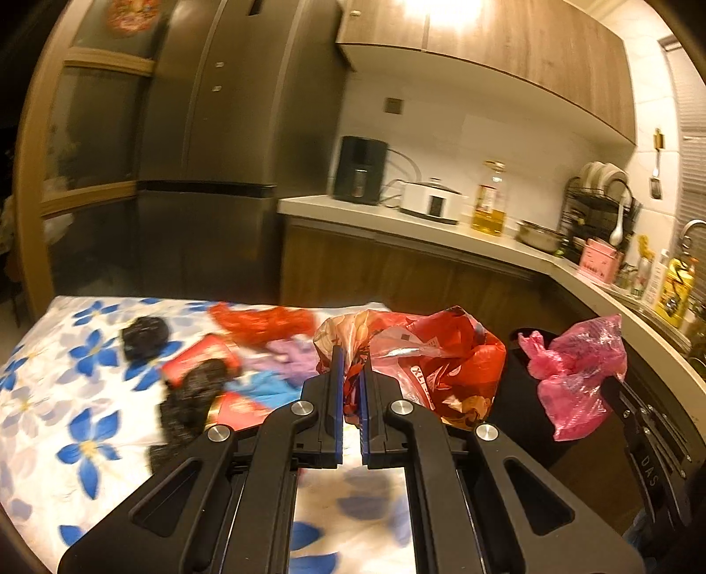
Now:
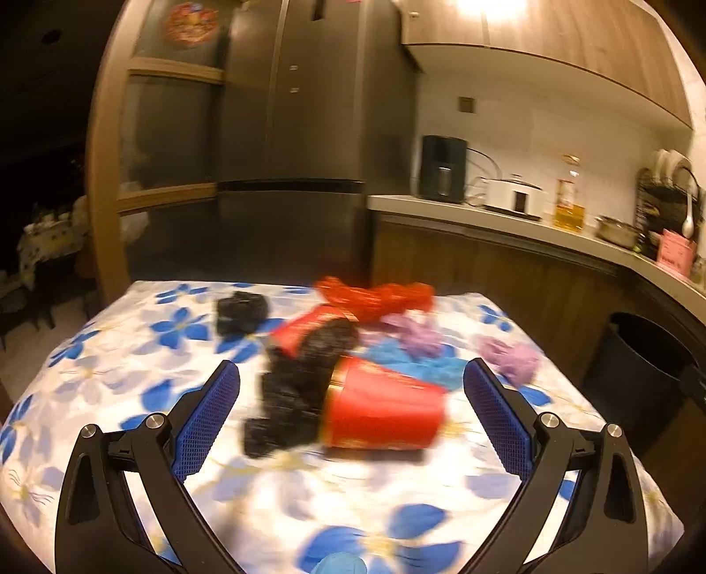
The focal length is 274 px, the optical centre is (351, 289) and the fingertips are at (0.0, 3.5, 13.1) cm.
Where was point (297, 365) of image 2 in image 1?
[180, 402]
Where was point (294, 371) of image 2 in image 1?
[179, 407]
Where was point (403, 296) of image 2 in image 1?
[287, 321]
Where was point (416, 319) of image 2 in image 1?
[301, 343]
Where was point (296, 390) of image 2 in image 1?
[182, 424]
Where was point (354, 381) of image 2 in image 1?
[226, 418]
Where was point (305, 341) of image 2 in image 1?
[184, 382]
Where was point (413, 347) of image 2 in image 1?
[293, 375]
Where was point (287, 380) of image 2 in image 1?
[175, 414]
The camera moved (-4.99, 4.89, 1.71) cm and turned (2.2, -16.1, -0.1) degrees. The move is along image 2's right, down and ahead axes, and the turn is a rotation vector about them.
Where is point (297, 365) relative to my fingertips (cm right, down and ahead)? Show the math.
Match in image 1: (180, 402)
Lens distortion: too large to triangulate
Depth: about 19.5 cm
Right of the camera: about -4.0 cm
Down from the camera: about 5.6 cm
Offset = (right, down, depth) - fingertips = (-4.0, 5.6, 19.5) - (0.0, 3.5, 13.1) = (-4.0, 2.1, 6.4) cm
If I closed now, would that point be between the fingertips? no
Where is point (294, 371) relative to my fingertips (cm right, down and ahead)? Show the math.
Match in image 1: (179, 407)
Lens distortion: too large to triangulate
Depth: about 19.5 cm
Right of the camera: about -4.3 cm
Down from the camera: about 6.2 cm
Offset = (right, down, depth) - fingertips = (-4.3, 6.2, 19.5) - (0.0, 3.5, 13.1) = (-4.3, 2.7, 6.4) cm
If I closed now, would that point be between the fingertips? no
